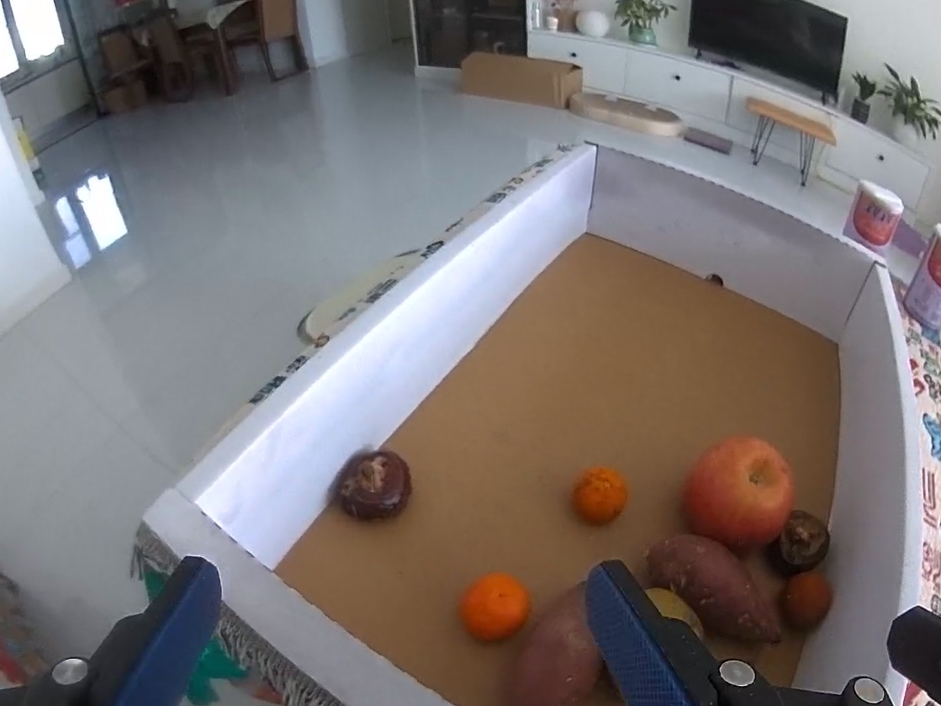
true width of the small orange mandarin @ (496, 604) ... 0.03 m
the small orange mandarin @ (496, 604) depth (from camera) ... 0.23 m
